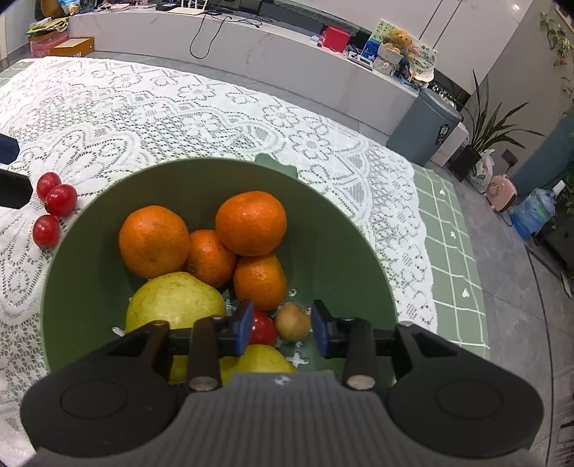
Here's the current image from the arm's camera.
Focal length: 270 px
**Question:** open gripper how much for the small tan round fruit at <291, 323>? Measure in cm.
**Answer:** 2.7

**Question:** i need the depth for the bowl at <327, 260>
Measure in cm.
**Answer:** 19.0

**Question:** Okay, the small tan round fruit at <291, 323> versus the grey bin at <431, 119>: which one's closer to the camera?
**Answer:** small tan round fruit

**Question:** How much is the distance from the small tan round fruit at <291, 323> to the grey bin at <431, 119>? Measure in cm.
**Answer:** 127.1

